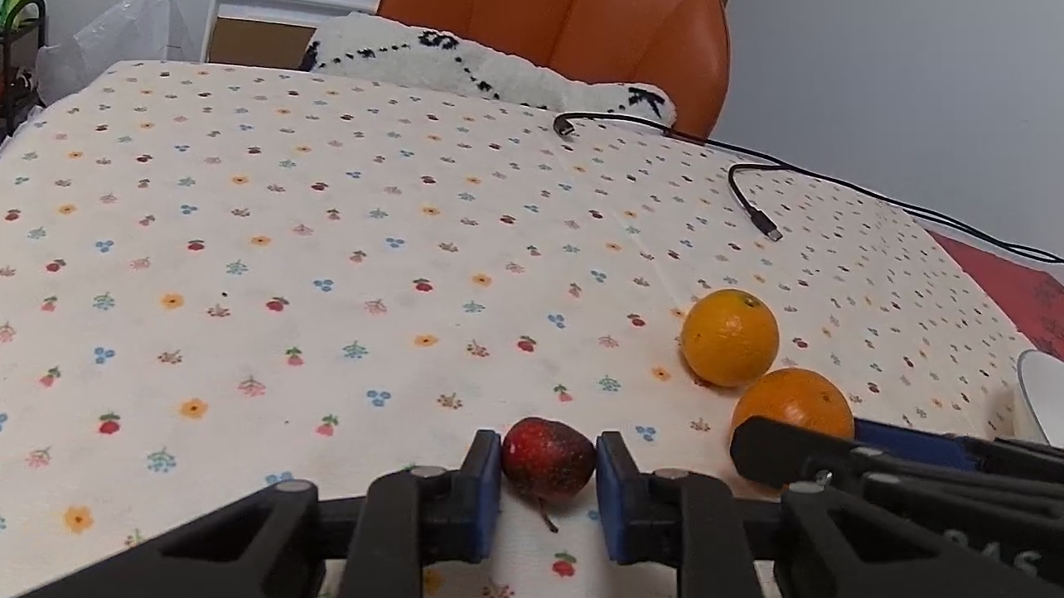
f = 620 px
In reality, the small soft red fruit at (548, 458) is 2.4 centimeters wide.
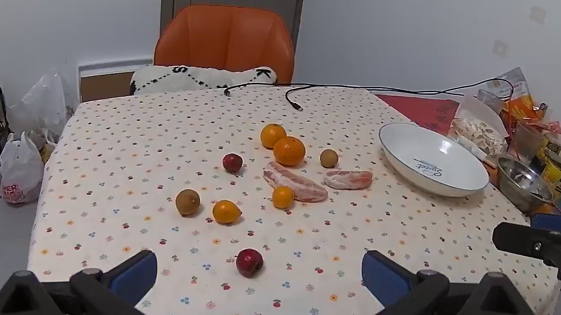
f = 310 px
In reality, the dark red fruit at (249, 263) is 2.5 centimeters wide.
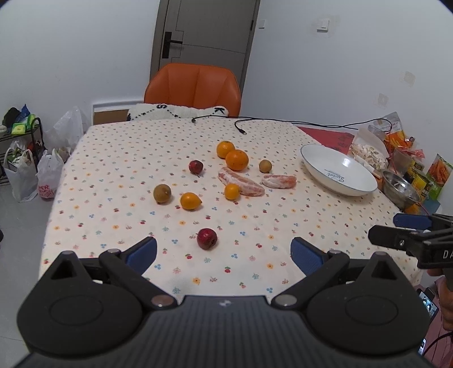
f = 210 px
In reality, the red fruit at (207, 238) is 2.6 centimeters wide.
